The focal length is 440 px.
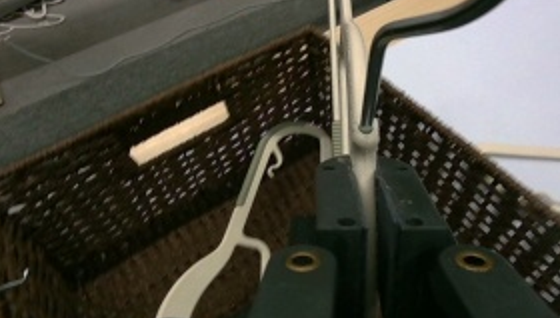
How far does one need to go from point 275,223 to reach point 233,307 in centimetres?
7.6

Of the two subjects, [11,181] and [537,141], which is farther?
[537,141]

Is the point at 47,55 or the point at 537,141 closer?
the point at 537,141

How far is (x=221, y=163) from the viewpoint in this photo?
380mm

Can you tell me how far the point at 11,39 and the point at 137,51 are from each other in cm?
56.7

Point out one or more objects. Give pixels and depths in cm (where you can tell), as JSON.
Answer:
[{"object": "dark brown woven basket", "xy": [105, 157], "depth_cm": 31.5}, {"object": "thin cream plastic hanger", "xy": [349, 85]}]

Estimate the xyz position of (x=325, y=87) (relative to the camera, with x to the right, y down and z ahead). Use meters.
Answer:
(0.039, -0.061, 0.365)

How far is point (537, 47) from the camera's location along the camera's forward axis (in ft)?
1.527

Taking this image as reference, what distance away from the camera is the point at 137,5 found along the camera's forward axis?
6.195 ft

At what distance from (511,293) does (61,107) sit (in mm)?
1669

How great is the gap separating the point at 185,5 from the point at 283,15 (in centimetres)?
42.5

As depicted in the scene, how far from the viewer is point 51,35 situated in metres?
1.825

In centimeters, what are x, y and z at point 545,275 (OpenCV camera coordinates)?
(15.1, 6.6, 23.2)

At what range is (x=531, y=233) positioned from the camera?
0.750 ft

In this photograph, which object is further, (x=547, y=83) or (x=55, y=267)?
(x=547, y=83)

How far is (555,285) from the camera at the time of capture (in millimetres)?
228

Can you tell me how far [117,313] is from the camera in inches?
13.17

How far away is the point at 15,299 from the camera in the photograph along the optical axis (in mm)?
250
